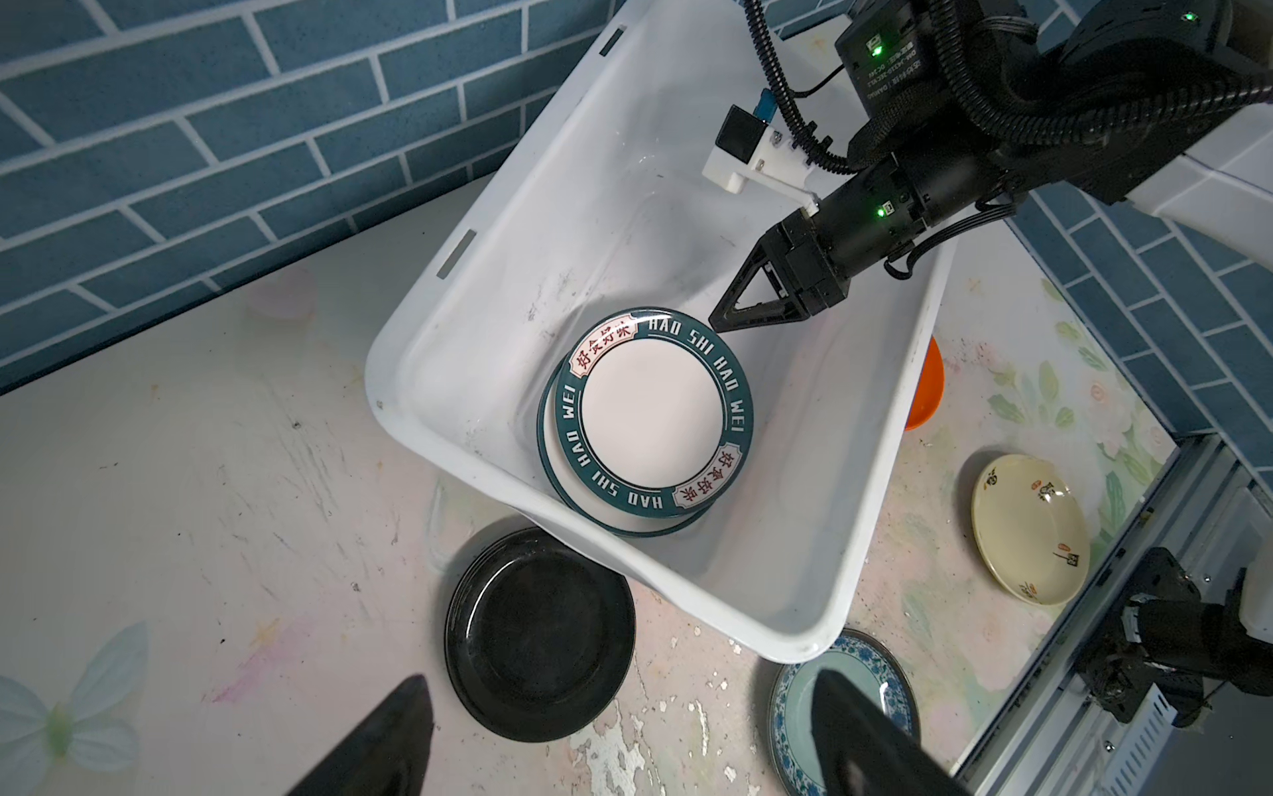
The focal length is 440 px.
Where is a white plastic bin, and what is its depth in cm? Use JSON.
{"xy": [599, 227], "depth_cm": 44.6}
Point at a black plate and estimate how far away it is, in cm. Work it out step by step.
Position in the image: (541, 617)
Edges: (454, 593), (617, 689)
Span in pixels = sqrt((617 - 454)^2 + (689 - 593)^2) = 189 px
Real span: about 14.8 cm
Depth = focal length * real span / span in pixels = 440 * 14.8 / 189 = 34.5 cm
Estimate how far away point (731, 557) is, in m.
0.393
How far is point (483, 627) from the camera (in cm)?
35.0
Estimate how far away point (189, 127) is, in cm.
28.1
